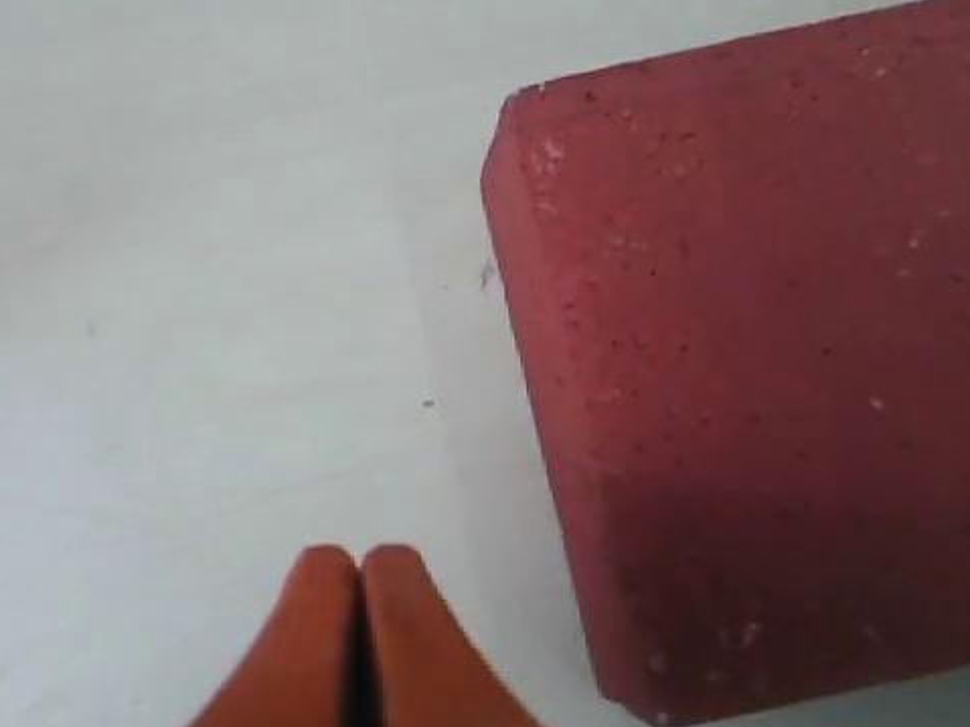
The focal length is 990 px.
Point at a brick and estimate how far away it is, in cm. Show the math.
Location: (744, 231)
Edge pixels: (729, 42), (862, 685)
Size in pixels = sqrt((862 - 729)**2 + (685 - 42)**2) = 657 px
Actual size ~ 11.8 cm
Distance from the camera = focal length * actual size / size in pixels = 990 * 11.8 / 657 = 17.8 cm
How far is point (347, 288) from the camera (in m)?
0.235
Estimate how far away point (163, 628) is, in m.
0.220
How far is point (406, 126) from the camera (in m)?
0.243
